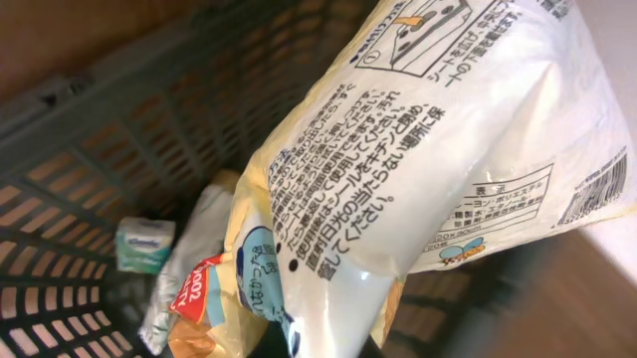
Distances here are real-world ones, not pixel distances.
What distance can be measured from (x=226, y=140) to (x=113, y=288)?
0.216 metres

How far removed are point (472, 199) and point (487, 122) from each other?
0.023 meters

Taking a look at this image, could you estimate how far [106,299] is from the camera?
0.361 m

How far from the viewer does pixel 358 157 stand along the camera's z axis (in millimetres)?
77

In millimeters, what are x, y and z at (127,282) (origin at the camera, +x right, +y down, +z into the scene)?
(-226, 122, 376)

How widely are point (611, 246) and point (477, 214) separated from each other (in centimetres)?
68.4

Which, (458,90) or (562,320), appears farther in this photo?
(562,320)

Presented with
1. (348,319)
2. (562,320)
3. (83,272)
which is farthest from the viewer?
(562,320)

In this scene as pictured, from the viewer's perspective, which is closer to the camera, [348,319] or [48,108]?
[348,319]

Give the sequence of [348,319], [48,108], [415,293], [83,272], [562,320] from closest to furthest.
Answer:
[348,319] < [48,108] < [415,293] < [83,272] < [562,320]

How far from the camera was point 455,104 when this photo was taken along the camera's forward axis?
0.074m

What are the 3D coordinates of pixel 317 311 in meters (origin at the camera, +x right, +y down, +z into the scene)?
(-0.001, 0.027, 0.067)

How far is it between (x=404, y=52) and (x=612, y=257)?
718 millimetres

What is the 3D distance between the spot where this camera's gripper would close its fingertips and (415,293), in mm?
225

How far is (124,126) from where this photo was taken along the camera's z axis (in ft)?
0.774

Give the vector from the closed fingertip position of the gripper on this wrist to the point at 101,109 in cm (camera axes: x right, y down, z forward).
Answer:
(-14.3, -8.0, 11.6)

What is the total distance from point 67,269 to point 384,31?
0.355 metres

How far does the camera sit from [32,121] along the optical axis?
18.7 cm

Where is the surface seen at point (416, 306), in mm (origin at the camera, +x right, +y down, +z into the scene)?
(85, 113, 285)

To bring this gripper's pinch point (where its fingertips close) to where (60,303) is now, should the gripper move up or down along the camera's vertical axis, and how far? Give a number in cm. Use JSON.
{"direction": "down", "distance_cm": 8.0}

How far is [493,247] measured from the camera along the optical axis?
0.107m

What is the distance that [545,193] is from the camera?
95mm

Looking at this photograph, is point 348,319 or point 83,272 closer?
point 348,319

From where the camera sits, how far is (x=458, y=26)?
0.082m

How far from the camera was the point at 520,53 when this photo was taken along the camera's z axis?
2.98 inches

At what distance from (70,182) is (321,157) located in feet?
0.784

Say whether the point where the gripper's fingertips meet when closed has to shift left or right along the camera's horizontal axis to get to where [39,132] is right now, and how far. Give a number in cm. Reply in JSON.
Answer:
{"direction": "left", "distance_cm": 16.8}
